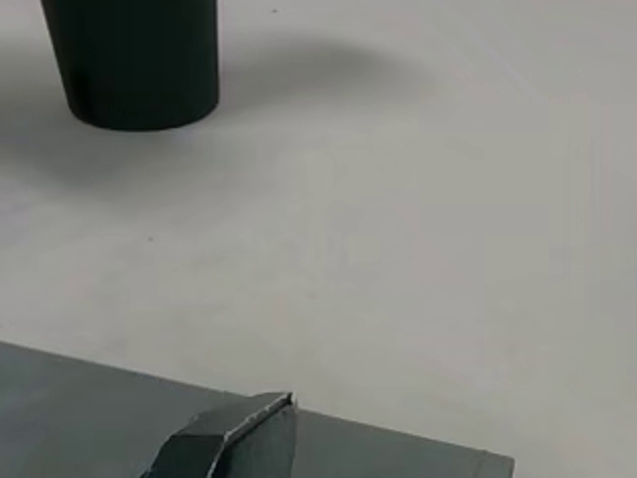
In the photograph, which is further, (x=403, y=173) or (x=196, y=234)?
(x=403, y=173)

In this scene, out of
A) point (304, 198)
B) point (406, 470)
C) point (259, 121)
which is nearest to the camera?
point (406, 470)

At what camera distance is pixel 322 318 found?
0.212 metres

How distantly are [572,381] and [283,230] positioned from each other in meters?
0.102

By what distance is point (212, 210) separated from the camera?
0.855 feet

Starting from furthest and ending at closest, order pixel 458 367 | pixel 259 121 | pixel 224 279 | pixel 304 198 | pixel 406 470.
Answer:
pixel 259 121 → pixel 304 198 → pixel 224 279 → pixel 458 367 → pixel 406 470

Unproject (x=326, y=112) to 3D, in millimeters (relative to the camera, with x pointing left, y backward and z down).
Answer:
(-4, -331, -50)

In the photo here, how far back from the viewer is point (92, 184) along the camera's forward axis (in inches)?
10.78

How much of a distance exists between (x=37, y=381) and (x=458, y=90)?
245mm

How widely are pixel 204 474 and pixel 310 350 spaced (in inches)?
4.97

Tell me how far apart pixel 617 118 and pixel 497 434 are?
207mm

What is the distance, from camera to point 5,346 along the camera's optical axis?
0.570 feet

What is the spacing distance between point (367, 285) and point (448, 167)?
0.273 ft

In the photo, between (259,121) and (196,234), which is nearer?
(196,234)

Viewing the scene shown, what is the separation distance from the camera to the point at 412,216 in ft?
0.855

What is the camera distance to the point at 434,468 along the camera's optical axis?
14.2cm

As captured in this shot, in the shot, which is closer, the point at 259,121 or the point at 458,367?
the point at 458,367

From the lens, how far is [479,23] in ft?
1.450

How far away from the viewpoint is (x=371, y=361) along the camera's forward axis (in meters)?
0.196

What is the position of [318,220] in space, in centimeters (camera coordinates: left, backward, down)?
(-0.1, -25.7, -0.5)

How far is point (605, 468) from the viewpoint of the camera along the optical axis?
162 millimetres

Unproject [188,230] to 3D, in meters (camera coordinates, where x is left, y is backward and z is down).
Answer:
(0.039, -0.250, -0.002)

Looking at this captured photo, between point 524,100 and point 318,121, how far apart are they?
9.2 cm
